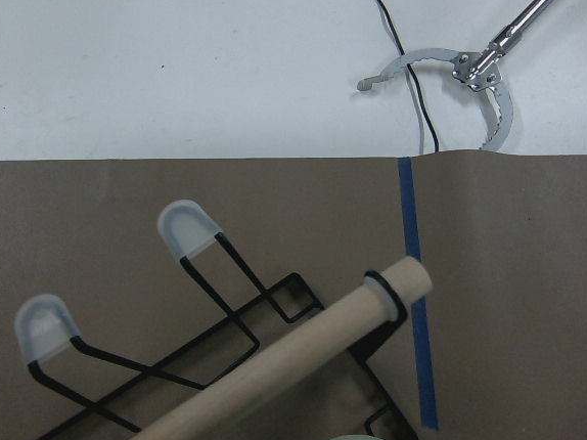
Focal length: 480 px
estimated depth of the spot at (269, 19): 22 inches
the spot at (346, 136) ↔ the wooden rod at (276, 375) distance: 15 inches
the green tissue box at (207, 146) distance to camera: not in the image
the spot at (134, 74) → the spot at (491, 326) length: 18 inches
